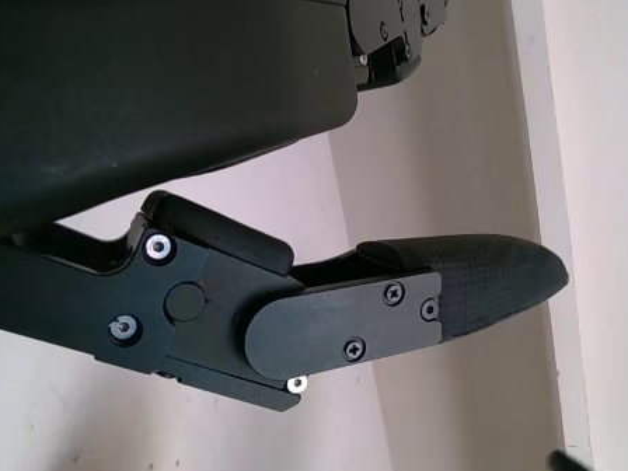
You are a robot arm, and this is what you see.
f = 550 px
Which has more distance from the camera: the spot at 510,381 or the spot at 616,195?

The farther one is the spot at 510,381.

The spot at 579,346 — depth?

That's 506 mm.

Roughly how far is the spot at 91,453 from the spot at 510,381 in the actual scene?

Roughly 432 mm in a straight line.

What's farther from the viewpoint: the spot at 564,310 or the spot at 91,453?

The spot at 564,310 sits farther back.

